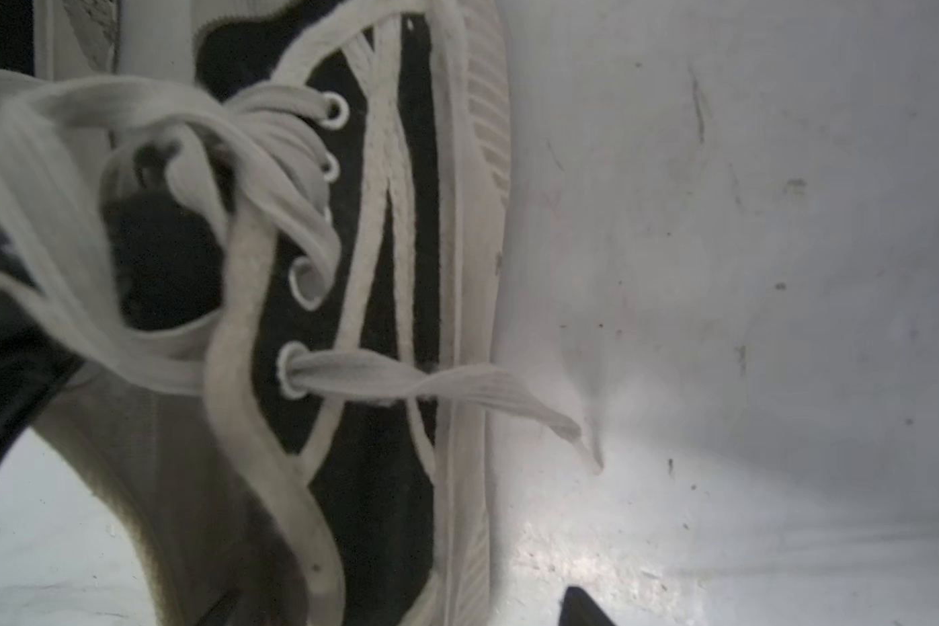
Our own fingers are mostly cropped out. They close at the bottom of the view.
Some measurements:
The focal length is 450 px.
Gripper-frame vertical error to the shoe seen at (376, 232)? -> You'd move 6.5 centimeters up.
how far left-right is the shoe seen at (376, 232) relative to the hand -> About 0.7 centimeters left, I think.
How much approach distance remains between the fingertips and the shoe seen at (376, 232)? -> About 4.3 centimeters.
